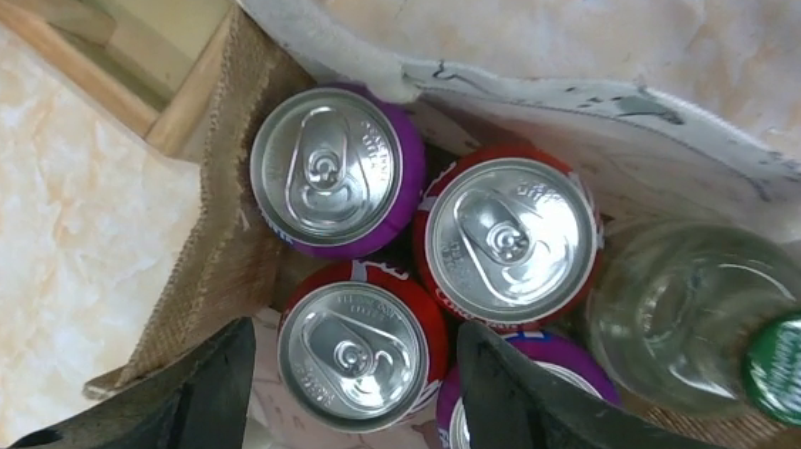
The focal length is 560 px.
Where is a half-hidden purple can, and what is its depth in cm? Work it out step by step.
Position in the image: (337, 155)
Edge pixels: (251, 171), (424, 171)
Size in pixels = 424 − 251 = 173 px
True size ≈ 6.1 cm
Distance from the camera = focal length × true size ÷ size in pixels = 560 × 6.1 ÷ 173 = 19.7 cm
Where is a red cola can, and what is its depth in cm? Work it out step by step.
Position in the image: (363, 347)
Edge pixels: (278, 346), (447, 346)
Size in pixels = 447 − 278 = 169 px
True size ≈ 6.1 cm
Distance from the camera = focal length × true size ÷ size in pixels = 560 × 6.1 ÷ 169 = 20.2 cm
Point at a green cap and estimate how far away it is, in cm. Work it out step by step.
Position in the image: (770, 368)
Edge pixels: (771, 321), (771, 417)
Size in pixels = 417 − 321 = 96 px
True size ≈ 2.1 cm
Distance from the camera = focal length × true size ÷ size in pixels = 560 × 2.1 ÷ 96 = 12.2 cm
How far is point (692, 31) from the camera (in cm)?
26.7
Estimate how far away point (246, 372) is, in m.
0.14
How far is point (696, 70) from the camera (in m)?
0.27
